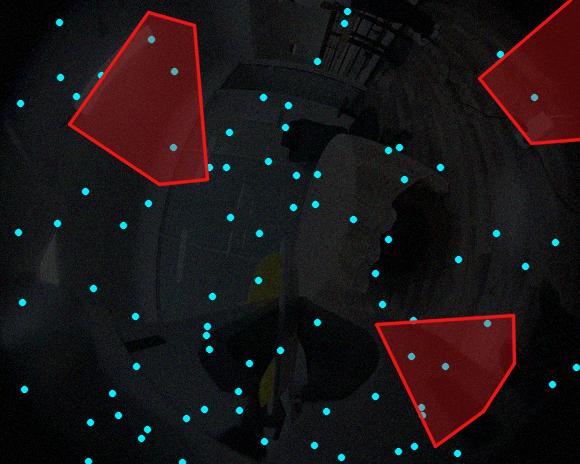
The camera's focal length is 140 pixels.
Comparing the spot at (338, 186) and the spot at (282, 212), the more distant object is the spot at (282, 212).
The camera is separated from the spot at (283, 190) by 140 cm.
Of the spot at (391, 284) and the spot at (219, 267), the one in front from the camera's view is the spot at (391, 284).
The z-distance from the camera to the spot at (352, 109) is 150 cm.
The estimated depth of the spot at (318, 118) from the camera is 144 cm.
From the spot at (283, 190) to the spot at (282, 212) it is 23 cm.
